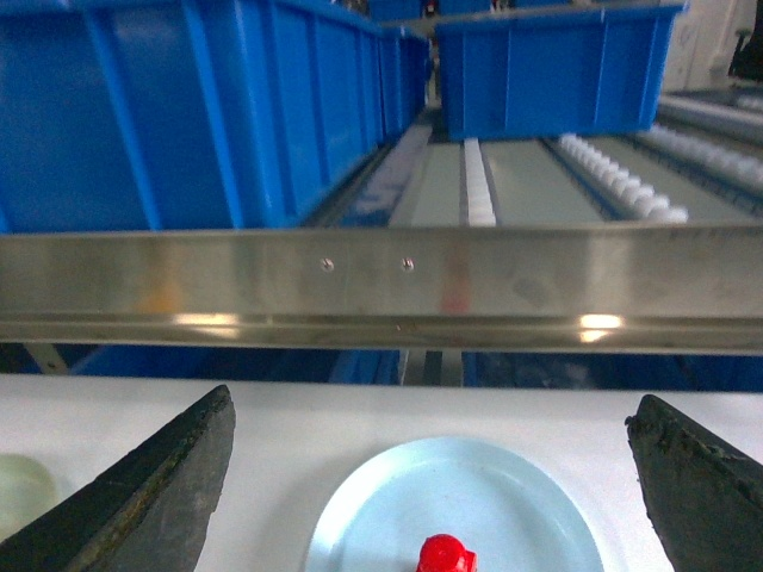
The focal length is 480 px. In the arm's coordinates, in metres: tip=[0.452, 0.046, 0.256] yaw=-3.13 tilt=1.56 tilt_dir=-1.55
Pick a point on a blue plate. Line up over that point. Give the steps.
Blue plate: at (477, 489)
Spot straight below the gripper: below the image
Error right in the image ≈ 0.033 m
Error up in the image ≈ 0.156 m
Image right, in the arm's axes = (cos(yaw), sin(yaw)) = (cos(-3.13), sin(-3.13)) = (-1.000, -0.012)
Image up, in the arm's axes = (-sin(yaw), cos(yaw)) = (0.012, -1.000)
Move = error right × image right + error up × image up = 0.033 × (-1.000, -0.012) + 0.156 × (0.012, -1.000) = (-0.031, -0.156) m
Goal = tip + move = (0.452, 0.046) + (-0.031, -0.156) = (0.421, -0.110) m
Distance to move = √((-0.031)² + (-0.156)²) = 0.159 m
Lined up to begin with (within 0.02 m)? 0.159 ≥ 0.02, so no
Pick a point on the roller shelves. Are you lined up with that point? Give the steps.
Roller shelves: at (525, 272)
Spot straight below the gripper: below the image
Error right in the image ≈ 0.075 m
Error up in the image ≈ 0.223 m
Image right, in the arm's axes = (cos(yaw), sin(yaw)) = (cos(-3.13), sin(-3.13)) = (-1.000, -0.012)
Image up, in the arm's axes = (-sin(yaw), cos(yaw)) = (0.012, -1.000)
Move = error right × image right + error up × image up = 0.075 × (-1.000, -0.012) + 0.223 × (0.012, -1.000) = (-0.072, -0.224) m
Goal = tip + move = (0.452, 0.046) + (-0.072, -0.224) = (0.380, -0.178) m
Distance to move = √((-0.072)² + (-0.224)²) = 0.235 m
Lined up (within 0.02 m)? 0.235 ≥ 0.02, so no
